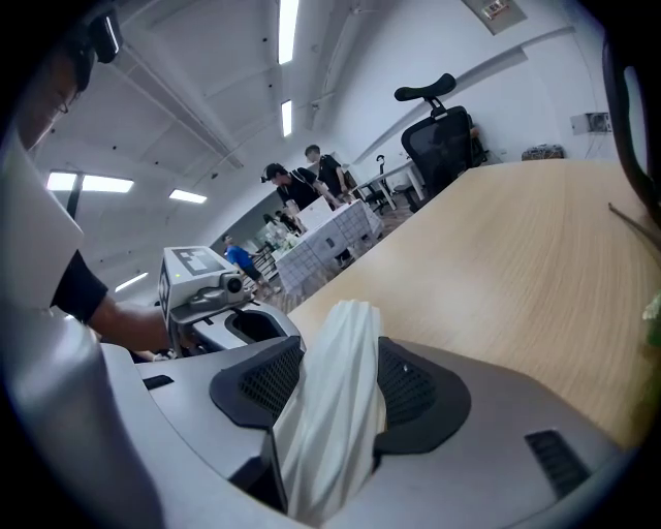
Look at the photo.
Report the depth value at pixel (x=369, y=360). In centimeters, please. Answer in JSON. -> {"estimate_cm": 10.0}
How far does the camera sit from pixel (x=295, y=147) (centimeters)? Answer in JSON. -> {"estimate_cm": 402.1}
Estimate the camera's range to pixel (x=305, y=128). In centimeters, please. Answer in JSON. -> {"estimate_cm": 382.5}
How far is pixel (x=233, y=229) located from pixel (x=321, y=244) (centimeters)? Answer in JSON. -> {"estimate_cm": 480.6}
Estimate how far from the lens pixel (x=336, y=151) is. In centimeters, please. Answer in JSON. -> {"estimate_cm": 428.2}
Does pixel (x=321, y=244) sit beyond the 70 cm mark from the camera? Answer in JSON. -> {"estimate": true}
